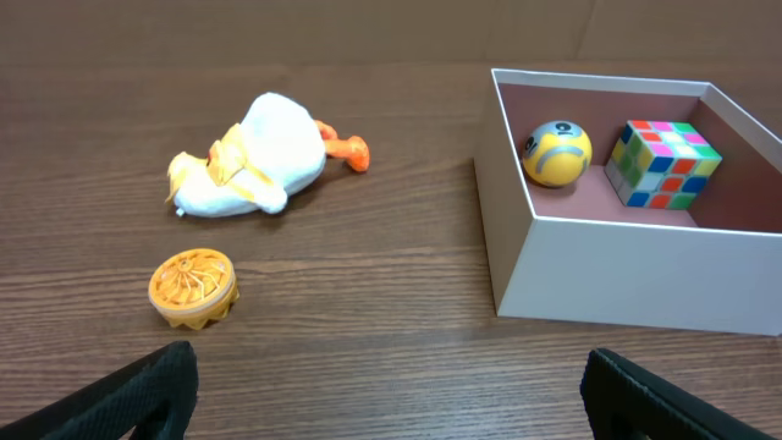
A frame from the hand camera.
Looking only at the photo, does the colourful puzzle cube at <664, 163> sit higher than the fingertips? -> yes
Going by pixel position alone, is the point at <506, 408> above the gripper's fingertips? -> no
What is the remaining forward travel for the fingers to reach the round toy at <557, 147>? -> 25.7 centimetres
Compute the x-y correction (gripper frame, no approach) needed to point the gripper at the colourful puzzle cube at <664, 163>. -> 22.3 centimetres right, then 2.7 centimetres down
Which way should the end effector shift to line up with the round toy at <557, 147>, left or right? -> right
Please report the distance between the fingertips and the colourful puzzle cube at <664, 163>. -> 33.0 centimetres
